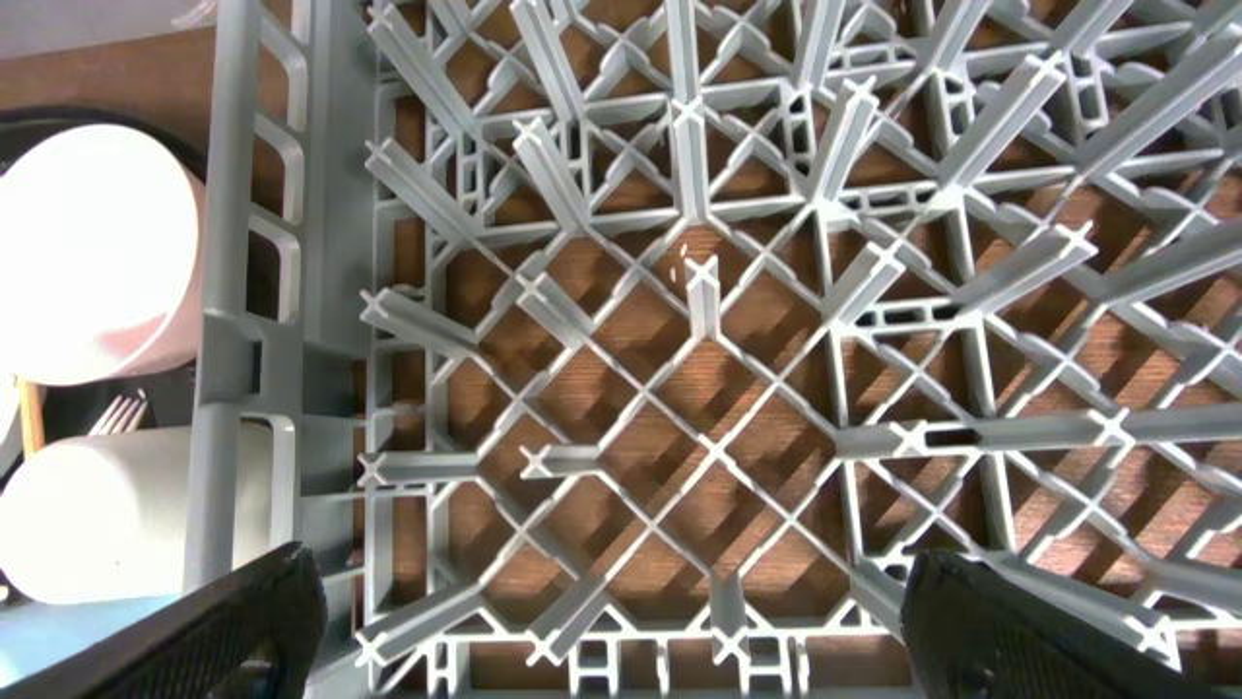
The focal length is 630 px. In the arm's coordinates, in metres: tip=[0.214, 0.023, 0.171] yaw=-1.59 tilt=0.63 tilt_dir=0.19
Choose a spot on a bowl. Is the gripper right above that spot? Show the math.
Bowl: pixel (98, 253)
Spot straight below the gripper: (677, 509)
Error right in the image ≈ -0.296 m
Error up in the image ≈ 0.122 m
Image right, in the arm's axes = (cos(yaw), sin(yaw)) = (cos(-1.59), sin(-1.59)) = (-0.019, -1.000)
Image up, in the arm's axes = (-sin(yaw), cos(yaw)) = (1.000, -0.019)
Move = error right * image right + error up * image up = -0.296 * (-0.019, -1.000) + 0.122 * (1.000, -0.019) = (0.128, 0.294) m
Target = tip + move = (0.214, 0.023) + (0.128, 0.294) = (0.342, 0.317) m
Distance to move = sqrt(0.128^2 + 0.294^2) = 0.321 m
Lined up (within 0.02 m)? 0.321 >= 0.02, so no
